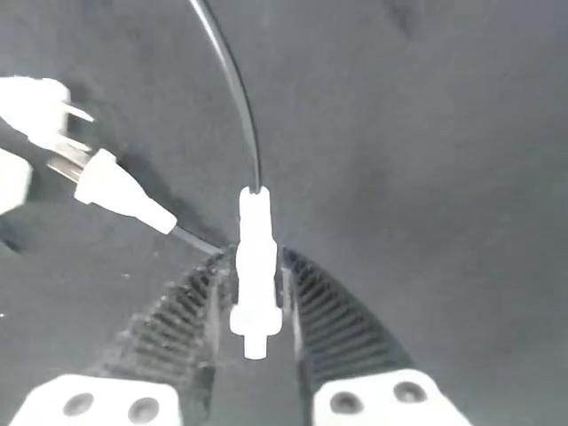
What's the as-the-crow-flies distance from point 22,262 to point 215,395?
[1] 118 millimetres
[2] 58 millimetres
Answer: 1
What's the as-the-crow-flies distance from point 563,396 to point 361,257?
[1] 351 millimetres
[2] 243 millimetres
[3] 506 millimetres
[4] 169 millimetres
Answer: 4
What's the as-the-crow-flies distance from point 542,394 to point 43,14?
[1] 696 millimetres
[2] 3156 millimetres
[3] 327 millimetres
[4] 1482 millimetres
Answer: 3
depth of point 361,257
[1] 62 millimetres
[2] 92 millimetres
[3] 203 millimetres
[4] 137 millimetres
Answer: 3
